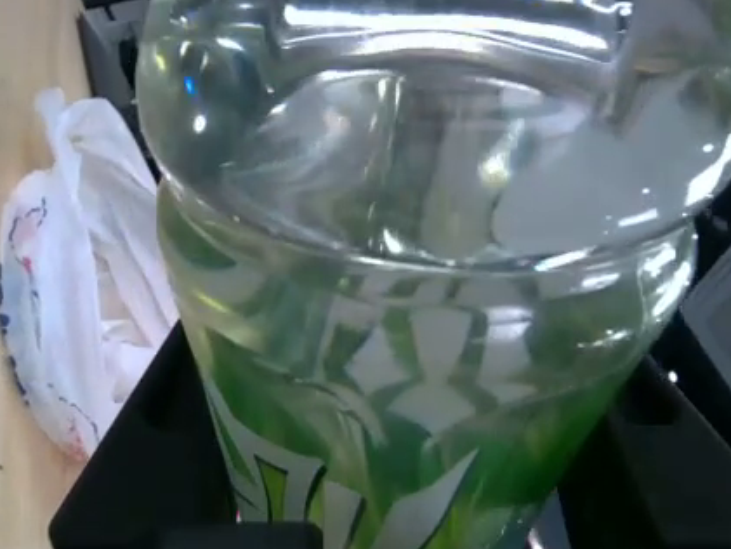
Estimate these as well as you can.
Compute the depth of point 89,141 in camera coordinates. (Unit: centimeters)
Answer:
53.7 cm from the camera.
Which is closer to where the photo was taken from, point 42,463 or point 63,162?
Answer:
I'd say point 42,463.
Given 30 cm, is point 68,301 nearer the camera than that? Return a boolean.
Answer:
False
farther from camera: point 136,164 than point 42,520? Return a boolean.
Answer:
True
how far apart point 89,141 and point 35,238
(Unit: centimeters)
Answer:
Roughly 15.3 cm in a straight line.
